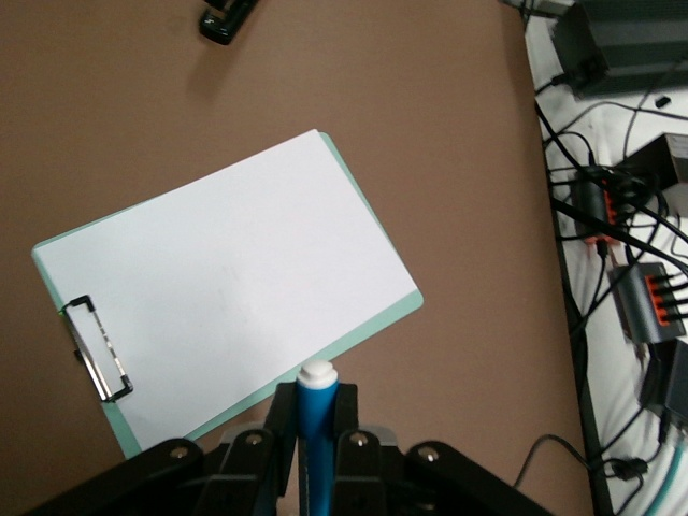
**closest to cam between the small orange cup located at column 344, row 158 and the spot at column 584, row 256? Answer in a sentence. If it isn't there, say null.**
null

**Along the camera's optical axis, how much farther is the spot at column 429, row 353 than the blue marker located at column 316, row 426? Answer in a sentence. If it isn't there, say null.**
The camera's distance to the spot at column 429, row 353 is greater than its distance to the blue marker located at column 316, row 426 by 27.7 centimeters.

